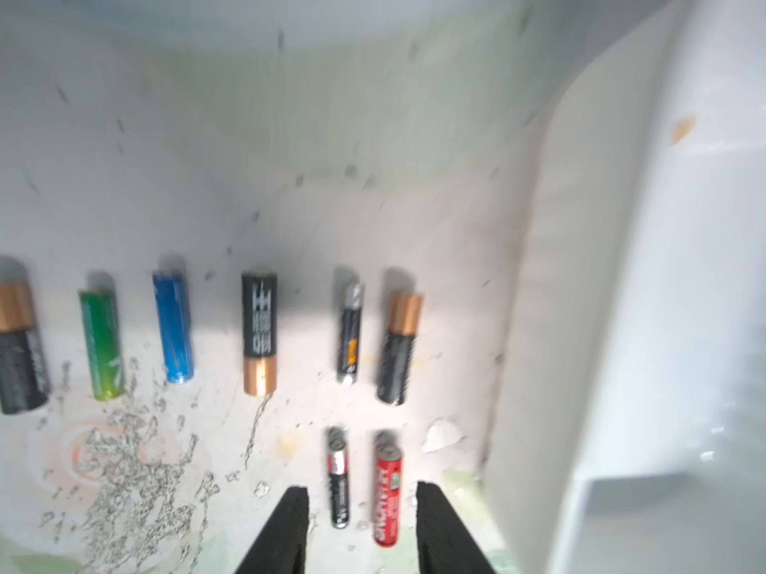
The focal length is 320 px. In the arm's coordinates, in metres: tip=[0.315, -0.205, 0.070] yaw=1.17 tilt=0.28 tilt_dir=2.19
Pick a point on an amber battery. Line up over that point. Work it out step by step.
Amber battery: pixel (3, 302)
Spot straight below the gripper: (344, 391)
Gap right in the picture ≈ -0.124 m
Gap up in the picture ≈ 0.046 m
Picture right, in the arm's axes = (cos(yaw), sin(yaw)) = (cos(1.17), sin(1.17)) = (0.390, 0.921)
Picture up, in the arm's axes = (-sin(yaw), cos(yaw)) = (-0.921, 0.390)
Move = gap right × picture right + gap up × picture up = -0.124 × (0.390, 0.921) + 0.046 × (-0.921, 0.390) = (-0.091, -0.096) m
New position = tip + move = (0.315, -0.205) + (-0.091, -0.096) = (0.224, -0.301) m
Length of the move = √((-0.091)² + (-0.096)²) = 0.132 m
Lined up before moving (within 0.02 m)? 0.132 ≥ 0.02, so no
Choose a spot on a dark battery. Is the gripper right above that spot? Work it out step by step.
Dark battery: pixel (258, 281)
Spot straight below the gripper: (344, 391)
Gap right in the picture ≈ -0.034 m
Gap up in the picture ≈ 0.051 m
Picture right, in the arm's axes = (cos(yaw), sin(yaw)) = (cos(1.17), sin(1.17)) = (0.390, 0.921)
Picture up, in the arm's axes = (-sin(yaw), cos(yaw)) = (-0.921, 0.390)
Move = gap right × picture right + gap up × picture up = -0.034 × (0.390, 0.921) + 0.051 × (-0.921, 0.390) = (-0.060, -0.011) m
New position = tip + move = (0.315, -0.205) + (-0.060, -0.011) = (0.255, -0.216) m
Length of the move = √((-0.060)² + (-0.011)²) = 0.061 m
Lined up (within 0.02 m)? 0.061 ≥ 0.02, so no
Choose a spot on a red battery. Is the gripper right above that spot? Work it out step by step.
Red battery: pixel (386, 519)
Spot straight below the gripper: (344, 391)
Gap right in the picture ≈ 0.019 m
Gap up in the picture ≈ -0.060 m
Picture right, in the arm's axes = (cos(yaw), sin(yaw)) = (cos(1.17), sin(1.17)) = (0.390, 0.921)
Picture up, in the arm's axes = (-sin(yaw), cos(yaw)) = (-0.921, 0.390)
Move = gap right × picture right + gap up × picture up = 0.019 × (0.390, 0.921) + (-0.060) × (-0.921, 0.390) = (0.063, -0.006) m
New position = tip + move = (0.315, -0.205) + (0.063, -0.006) = (0.378, -0.211) m
Length of the move = √(0.063² + (-0.006)²) = 0.063 m
Lined up (within 0.02 m)? 0.063 ≥ 0.02, so no
